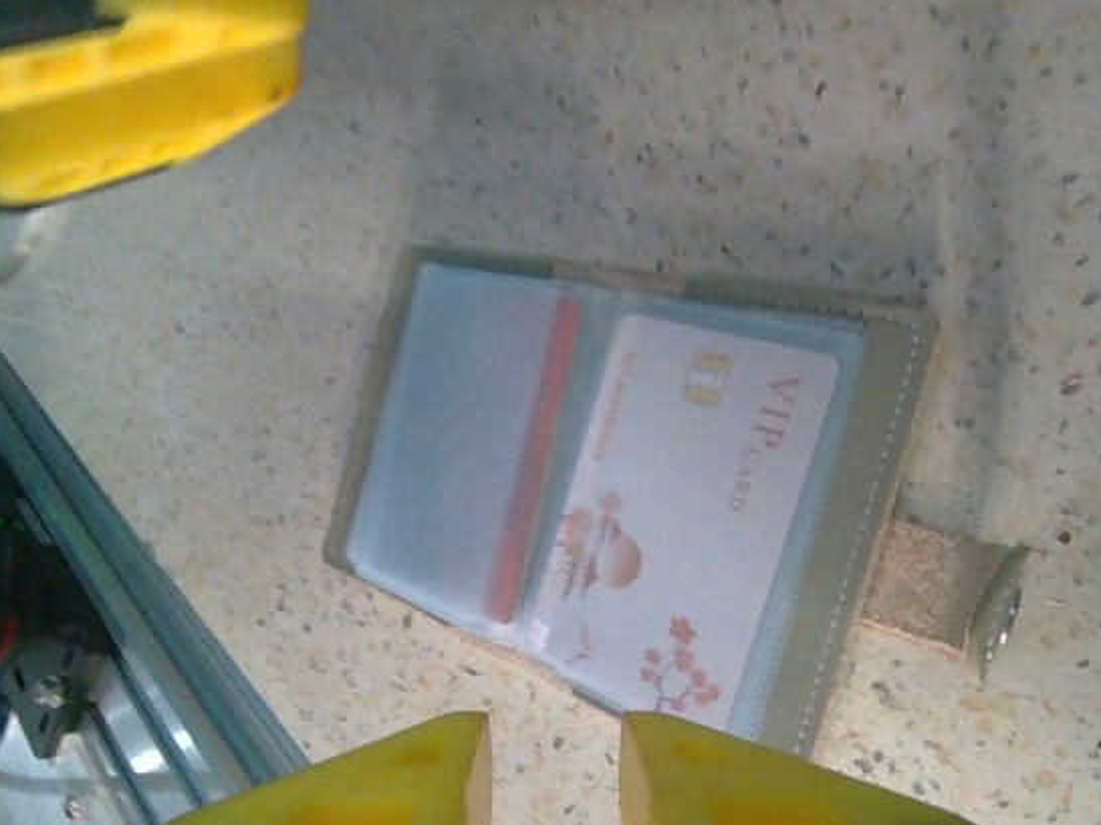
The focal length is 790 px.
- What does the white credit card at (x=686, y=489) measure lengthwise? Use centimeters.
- 8.8 centimeters.
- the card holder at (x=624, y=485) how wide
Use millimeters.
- 96 millimeters.
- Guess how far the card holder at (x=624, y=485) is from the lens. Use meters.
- 0.186 meters.
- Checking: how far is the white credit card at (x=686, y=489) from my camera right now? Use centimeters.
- 17.6 centimeters.
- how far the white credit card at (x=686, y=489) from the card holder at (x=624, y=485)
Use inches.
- 0.6 inches.
